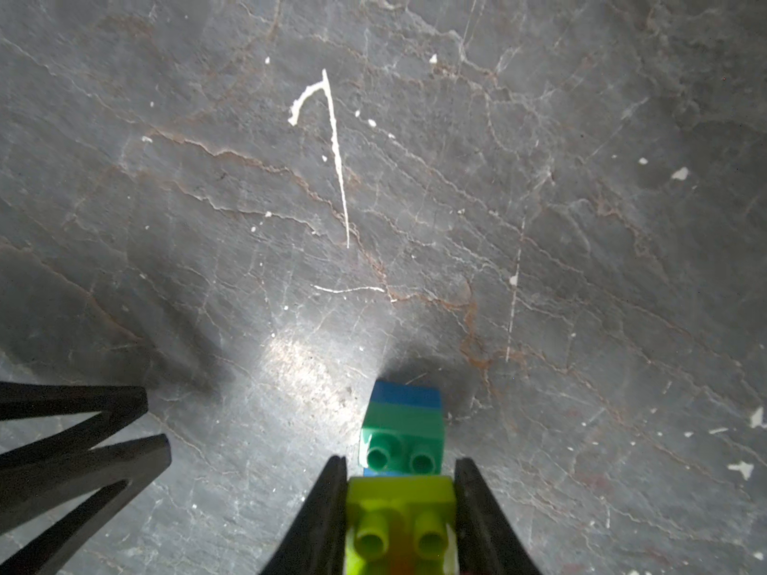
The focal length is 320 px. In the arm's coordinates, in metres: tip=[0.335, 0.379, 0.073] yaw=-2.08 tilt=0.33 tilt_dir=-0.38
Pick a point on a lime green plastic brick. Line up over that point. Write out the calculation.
Lime green plastic brick: pixel (400, 518)
Spot straight below the gripper: (409, 472)
Gap right in the image ≈ -0.001 m
Gap up in the image ≈ 0.000 m
Image right, in the arm's axes = (cos(yaw), sin(yaw)) = (cos(-2.08), sin(-2.08)) = (-0.487, -0.873)
Image up, in the arm's axes = (-sin(yaw), cos(yaw)) = (0.873, -0.487)
Move = gap right × image right + gap up × image up = -0.001 × (-0.487, -0.873) + 0.000 × (0.873, -0.487) = (0.000, 0.001) m
New position = tip + move = (0.335, 0.379) + (0.000, 0.001) = (0.335, 0.380) m
Distance to move = √(0.000² + 0.001²) = 0.001 m
Lined up to begin with (within 0.02 m)? 0.001 < 0.02, so yes
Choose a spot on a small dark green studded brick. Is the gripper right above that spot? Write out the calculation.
Small dark green studded brick: pixel (402, 437)
Spot straight below the gripper: (409, 472)
Gap right in the image ≈ -0.003 m
Gap up in the image ≈ -0.002 m
Image right, in the arm's axes = (cos(yaw), sin(yaw)) = (cos(-2.08), sin(-2.08)) = (-0.487, -0.873)
Image up, in the arm's axes = (-sin(yaw), cos(yaw)) = (0.873, -0.487)
Move = gap right × image right + gap up × image up = -0.003 × (-0.487, -0.873) + (-0.002) × (0.873, -0.487) = (0.000, 0.004) m
New position = tip + move = (0.335, 0.379) + (0.000, 0.004) = (0.335, 0.383) m
Distance to move = √(0.000² + 0.004²) = 0.004 m
Lined up (within 0.02 m)? 0.004 < 0.02, so yes
